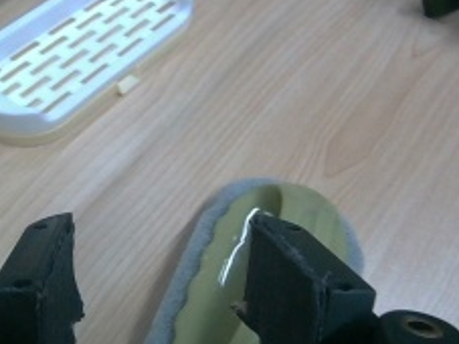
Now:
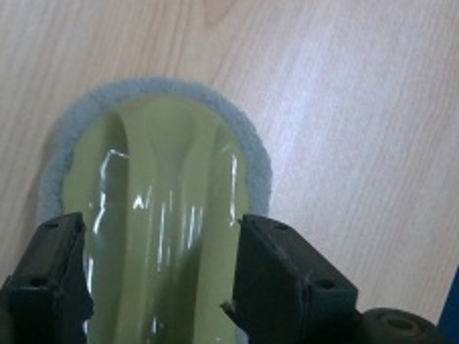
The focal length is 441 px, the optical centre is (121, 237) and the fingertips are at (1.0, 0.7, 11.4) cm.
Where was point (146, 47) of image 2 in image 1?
[281, 175]
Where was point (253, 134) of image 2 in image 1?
[354, 237]
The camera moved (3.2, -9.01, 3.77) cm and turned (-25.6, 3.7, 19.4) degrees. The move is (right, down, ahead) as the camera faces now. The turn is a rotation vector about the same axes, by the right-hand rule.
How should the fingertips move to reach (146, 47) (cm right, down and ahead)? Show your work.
Same point in image 1: (281, 175)
Lens distortion: small
With the camera's turn undone = (281, 175) rotated by (25.6, -3.7, -19.4) degrees = (207, -108)
Parallax in y = -108 − 47 = -155 px
Pixels from centre = -108 − 237 = -345 px
Depth = (focal length × move down − pixels from centre × move ahead) / parallax = (441 × (-9.01) − (-345) × 3.77) / (-155) = (-3973.41 − (-1300.65)) / (-155) = -2672.76 / (-155) = 17.2 cm
Right of the camera = (x − centre x) × depth / focal length = (146 − 121) × 17.2 / 441 = 1.0 cm
Down from the camera = (y − centre y) × depth / focal length = (47 − 237) × 17.2 / 441 = -7.4 cm
From the fingertips = (right, down, depth) − fingertips = (1.0, -7.4, 17.2) − (1.0, 0.7, 11.4) = (0.0, -8.1, 5.8) cm
Between the fingers? no
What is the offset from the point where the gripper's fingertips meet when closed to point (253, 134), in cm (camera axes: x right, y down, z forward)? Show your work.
Same point in image 1: (354, 237)
Lens distortion: small
With the camera's turn undone = (354, 237) rotated by (25.6, -3.7, -19.4) degrees = (300, -54)
Parallax in y = -54 − 134 = -188 px
Pixels from centre = -54 − 237 = -291 px
Depth = (focal length × move down − pixels from centre × move ahead) / parallax = (441 × (-9.01) − (-291) × 3.77) / (-188) = (-3973.41 − (-1097.07)) / (-188) = -2876.34 / (-188) = 15.3 cm
Right of the camera = (x − centre x) × depth / focal length = (253 − 121) × 15.3 / 441 = 4.6 cm
Down from the camera = (y − centre y) × depth / focal length = (134 − 237) × 15.3 / 441 = -3.6 cm
From the fingertips = (right, down, depth) − fingertips = (4.6, -3.6, 15.3) − (1.0, 0.7, 11.4) = (3.6, -4.3, 3.9) cm
Between the fingers? no
